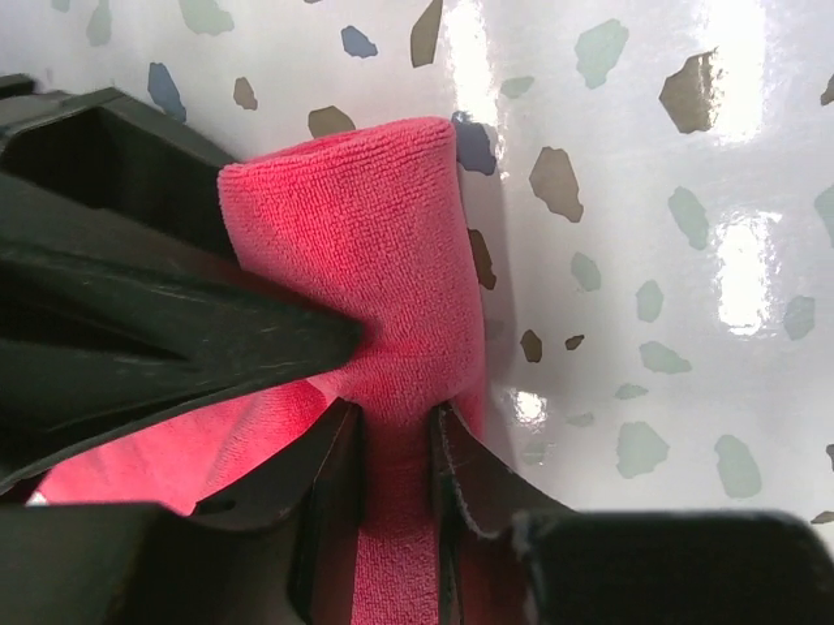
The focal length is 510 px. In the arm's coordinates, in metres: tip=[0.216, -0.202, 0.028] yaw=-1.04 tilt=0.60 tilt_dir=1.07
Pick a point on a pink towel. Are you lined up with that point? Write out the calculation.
Pink towel: pixel (348, 218)
Spot straight below the gripper: (397, 400)
Gap right in the image ≈ -0.003 m
Gap up in the image ≈ 0.055 m
Image right, in the arm's axes = (cos(yaw), sin(yaw)) = (cos(-1.04), sin(-1.04)) = (0.506, -0.862)
Image up, in the arm's axes = (-sin(yaw), cos(yaw)) = (0.862, 0.506)
Move = gap right · image right + gap up · image up = -0.003 · (0.506, -0.862) + 0.055 · (0.862, 0.506) = (0.046, 0.030) m
New position = tip + move = (0.216, -0.202) + (0.046, 0.030) = (0.262, -0.172) m
Distance to move = √(0.046² + 0.030²) = 0.055 m
Lined up (within 0.02 m)? 0.055 ≥ 0.02, so no
